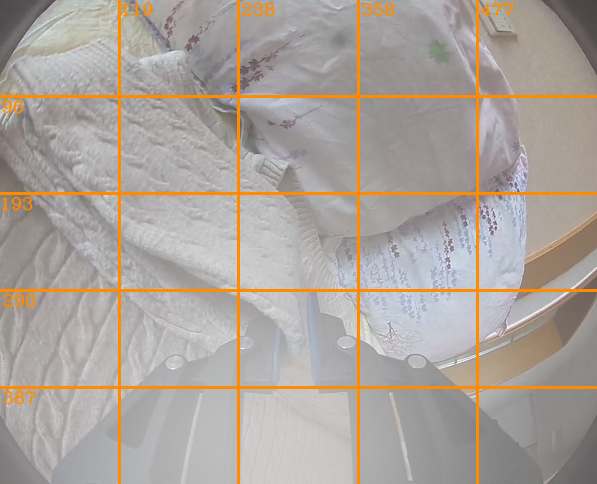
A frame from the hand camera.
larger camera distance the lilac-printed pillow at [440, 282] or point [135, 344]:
The lilac-printed pillow at [440, 282].
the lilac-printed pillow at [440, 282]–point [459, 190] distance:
14.6 centimeters.
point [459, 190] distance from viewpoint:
22.8 centimeters.
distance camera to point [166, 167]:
9.4 centimeters.
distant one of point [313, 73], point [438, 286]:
Point [438, 286].
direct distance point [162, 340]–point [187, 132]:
11.3 centimeters.
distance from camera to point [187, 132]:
11.3 centimeters.
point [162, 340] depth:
8.3 centimeters.
